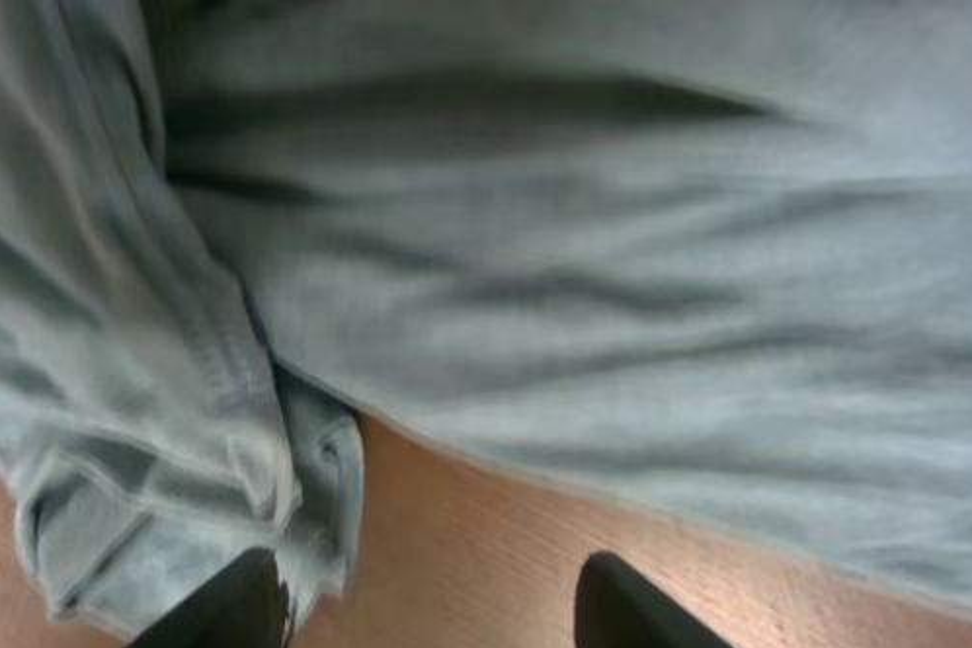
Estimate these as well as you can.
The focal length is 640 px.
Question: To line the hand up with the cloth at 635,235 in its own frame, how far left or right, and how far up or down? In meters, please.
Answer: right by 0.046, up by 0.036

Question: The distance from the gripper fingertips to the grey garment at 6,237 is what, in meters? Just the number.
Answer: 0.101

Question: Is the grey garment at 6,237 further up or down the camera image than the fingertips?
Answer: up

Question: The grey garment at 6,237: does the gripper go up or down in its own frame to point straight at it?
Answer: up

